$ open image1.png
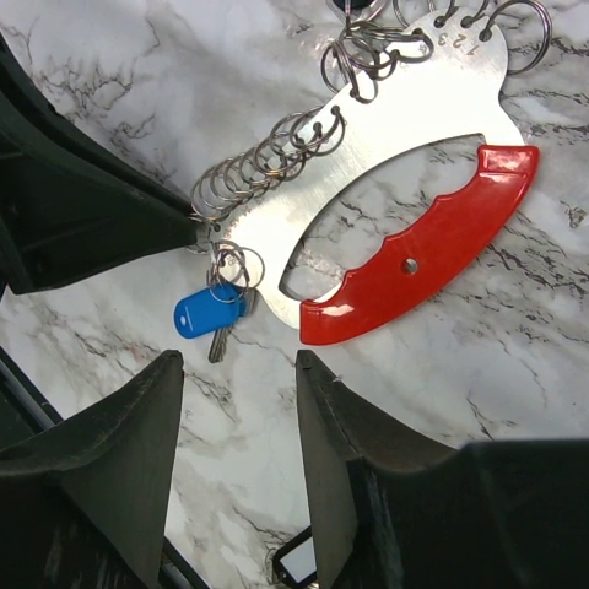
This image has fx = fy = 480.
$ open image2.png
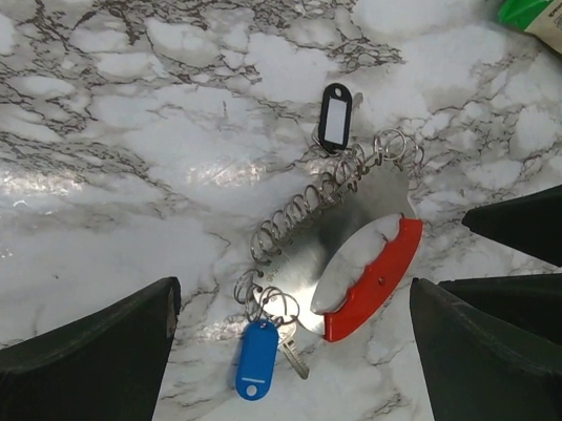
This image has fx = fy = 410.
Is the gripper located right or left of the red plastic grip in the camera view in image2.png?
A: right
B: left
B: left

